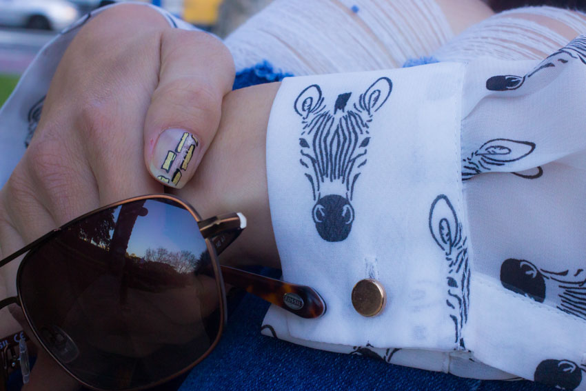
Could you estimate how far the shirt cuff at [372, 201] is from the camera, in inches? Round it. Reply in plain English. The camera's distance to the shirt cuff at [372, 201] comes out to 9 in.
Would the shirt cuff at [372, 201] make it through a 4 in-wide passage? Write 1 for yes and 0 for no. 1
